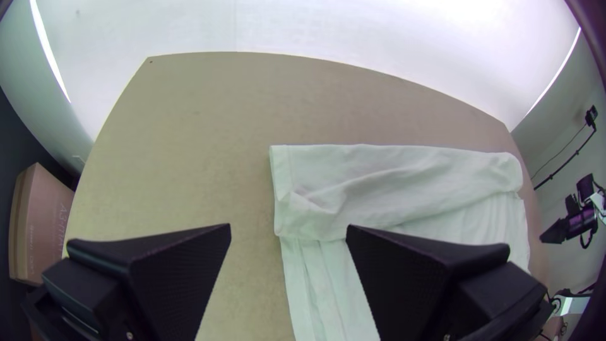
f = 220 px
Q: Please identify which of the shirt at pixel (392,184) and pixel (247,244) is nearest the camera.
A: Pixel (247,244)
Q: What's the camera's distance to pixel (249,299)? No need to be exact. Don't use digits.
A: Twenty centimetres
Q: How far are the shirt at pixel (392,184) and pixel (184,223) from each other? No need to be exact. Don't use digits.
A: Twenty-seven centimetres
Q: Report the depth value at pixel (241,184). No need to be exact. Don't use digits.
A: Twenty-six centimetres
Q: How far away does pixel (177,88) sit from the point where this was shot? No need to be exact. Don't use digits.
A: Thirty-three centimetres
